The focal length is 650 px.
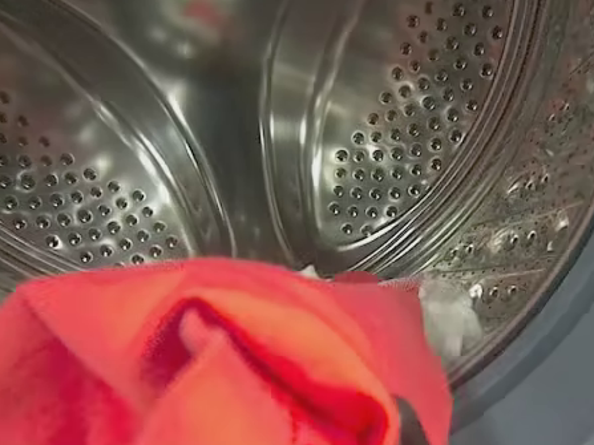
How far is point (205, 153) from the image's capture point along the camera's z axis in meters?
0.506

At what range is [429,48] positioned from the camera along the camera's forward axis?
1.670 ft

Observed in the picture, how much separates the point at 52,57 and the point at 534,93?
342mm

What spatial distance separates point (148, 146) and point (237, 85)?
3.15 inches

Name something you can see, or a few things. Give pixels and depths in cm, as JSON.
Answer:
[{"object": "steel drum", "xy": [37, 110], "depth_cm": 49.4}]

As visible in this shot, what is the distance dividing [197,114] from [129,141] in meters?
0.055

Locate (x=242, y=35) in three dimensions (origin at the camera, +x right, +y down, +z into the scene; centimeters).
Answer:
(-3.5, -12.1, 47.1)

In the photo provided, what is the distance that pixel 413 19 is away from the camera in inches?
19.70

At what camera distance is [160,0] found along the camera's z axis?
1.500ft

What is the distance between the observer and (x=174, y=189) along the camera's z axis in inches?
20.39

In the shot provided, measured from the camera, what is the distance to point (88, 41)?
470 mm

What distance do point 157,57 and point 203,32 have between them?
0.118 ft

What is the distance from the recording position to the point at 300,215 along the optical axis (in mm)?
534

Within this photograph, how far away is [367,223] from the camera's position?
56.2 cm

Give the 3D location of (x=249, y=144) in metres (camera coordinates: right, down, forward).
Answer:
(-0.034, -0.055, 0.504)
